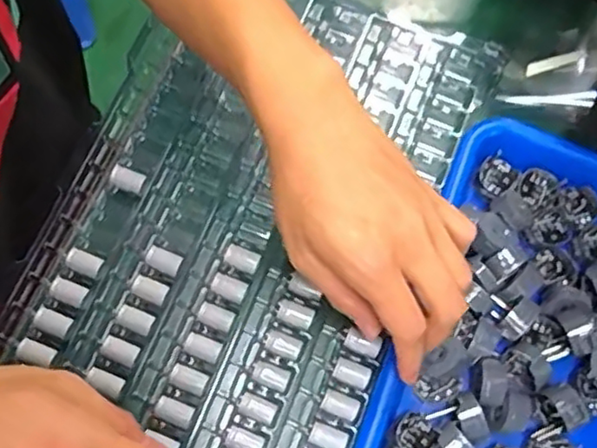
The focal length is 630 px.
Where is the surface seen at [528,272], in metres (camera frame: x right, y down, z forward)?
(0.137, 0.030, 0.386)

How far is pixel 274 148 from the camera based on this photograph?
31.6cm

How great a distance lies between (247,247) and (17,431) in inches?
6.81

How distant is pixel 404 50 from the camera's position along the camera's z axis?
1.490 ft

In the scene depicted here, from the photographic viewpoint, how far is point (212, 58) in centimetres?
34.1

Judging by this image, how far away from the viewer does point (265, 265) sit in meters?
0.38

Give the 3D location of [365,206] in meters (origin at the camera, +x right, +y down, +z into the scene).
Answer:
(0.031, -0.008, 0.305)

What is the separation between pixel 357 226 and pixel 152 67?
0.672 ft

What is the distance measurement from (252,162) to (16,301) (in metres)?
0.17

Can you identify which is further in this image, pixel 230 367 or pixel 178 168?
pixel 178 168

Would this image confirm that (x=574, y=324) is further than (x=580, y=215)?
No

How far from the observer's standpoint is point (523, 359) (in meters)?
0.37

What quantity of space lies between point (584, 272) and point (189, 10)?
0.28 metres

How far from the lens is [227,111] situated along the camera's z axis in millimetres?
423

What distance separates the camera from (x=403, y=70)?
448mm

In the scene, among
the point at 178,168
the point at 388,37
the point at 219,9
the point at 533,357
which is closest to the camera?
the point at 219,9

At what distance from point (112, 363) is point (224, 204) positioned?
119 mm

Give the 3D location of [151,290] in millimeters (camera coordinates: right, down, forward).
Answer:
(-87, 39, 368)

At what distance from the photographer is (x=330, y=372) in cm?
36.7

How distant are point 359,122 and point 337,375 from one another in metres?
0.14

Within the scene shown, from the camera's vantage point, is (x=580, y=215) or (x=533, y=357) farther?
(x=580, y=215)

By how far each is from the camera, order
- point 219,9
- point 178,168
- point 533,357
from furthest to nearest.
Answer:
point 178,168
point 533,357
point 219,9

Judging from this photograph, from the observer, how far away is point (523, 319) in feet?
1.24
